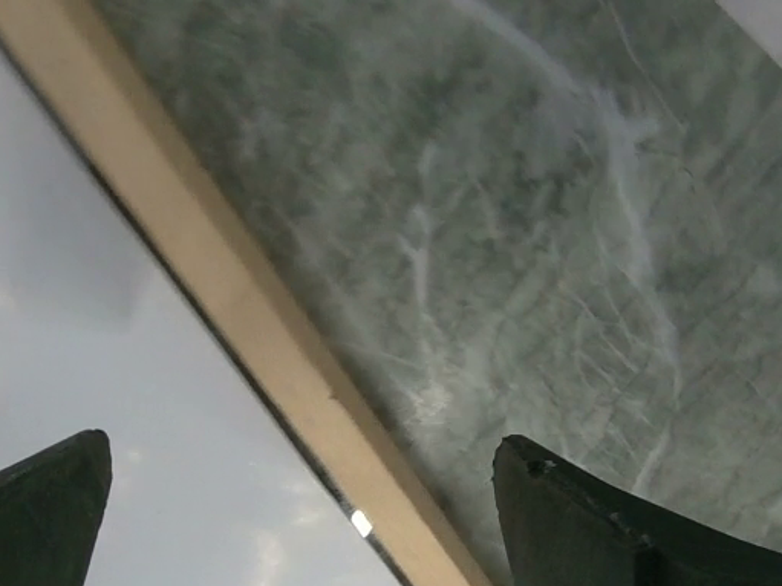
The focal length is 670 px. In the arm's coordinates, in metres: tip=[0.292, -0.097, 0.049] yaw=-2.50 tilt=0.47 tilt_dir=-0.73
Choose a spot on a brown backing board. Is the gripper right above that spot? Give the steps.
Brown backing board: pixel (55, 37)
Where the gripper would land: (315, 398)
Gap right in the image ~ -0.056 m
Gap up in the image ~ 0.084 m
Image right, in the arm's axes = (cos(yaw), sin(yaw)) = (cos(-2.50), sin(-2.50)) = (-0.801, -0.598)
Image up, in the arm's axes = (-sin(yaw), cos(yaw)) = (0.598, -0.801)
Move = gap right * image right + gap up * image up = -0.056 * (-0.801, -0.598) + 0.084 * (0.598, -0.801) = (0.095, -0.034) m
Goal = tip + move = (0.292, -0.097) + (0.095, -0.034) = (0.387, -0.131) m
Length of the move = sqrt(0.095**2 + (-0.034)**2) = 0.101 m
Lined up (within 0.02 m)? 0.101 >= 0.02, so no
